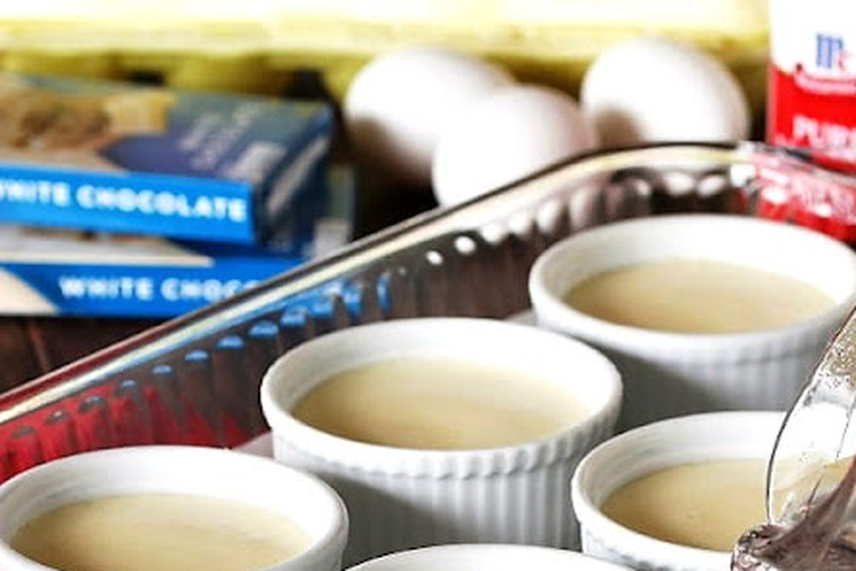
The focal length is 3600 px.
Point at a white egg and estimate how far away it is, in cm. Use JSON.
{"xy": [662, 95], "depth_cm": 114.9}
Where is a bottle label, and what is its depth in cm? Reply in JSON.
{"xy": [853, 60], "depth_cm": 107.6}
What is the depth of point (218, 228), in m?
1.10
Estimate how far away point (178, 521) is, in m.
0.91
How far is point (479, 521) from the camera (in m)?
0.93
